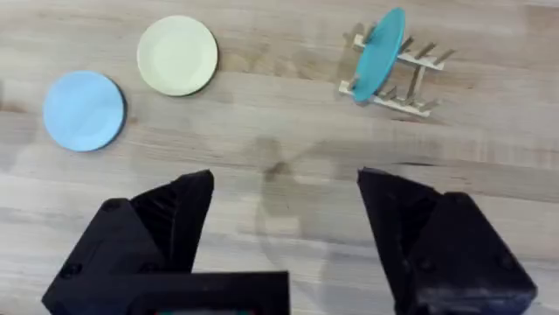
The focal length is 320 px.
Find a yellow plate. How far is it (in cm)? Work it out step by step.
Pixel: (177, 46)
Edges: (137, 56), (217, 56)
Size in the image = 217 - 137 = 80 px
Actual size ≈ 11.4 cm
Distance from the camera = focal length · actual size / size in the image = 320 · 11.4 / 80 = 45.6 cm
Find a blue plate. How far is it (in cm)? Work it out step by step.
Pixel: (84, 101)
Edges: (44, 111), (123, 111)
Size in the image = 123 - 44 = 79 px
Actual size ≈ 11.7 cm
Distance from the camera = focal length · actual size / size in the image = 320 · 11.7 / 79 = 47.4 cm
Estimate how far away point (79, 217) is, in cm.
45.5
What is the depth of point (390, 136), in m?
0.447
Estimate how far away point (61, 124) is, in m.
0.456
